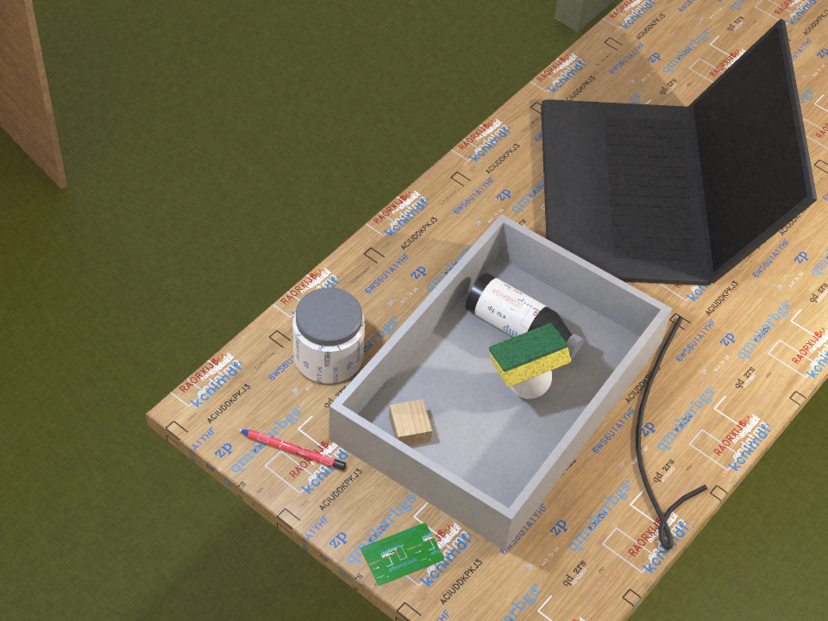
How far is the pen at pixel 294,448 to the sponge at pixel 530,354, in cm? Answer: 31
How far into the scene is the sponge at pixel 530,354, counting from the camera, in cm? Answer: 189
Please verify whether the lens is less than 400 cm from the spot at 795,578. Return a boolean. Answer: True
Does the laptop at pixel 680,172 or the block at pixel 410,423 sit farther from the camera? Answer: laptop
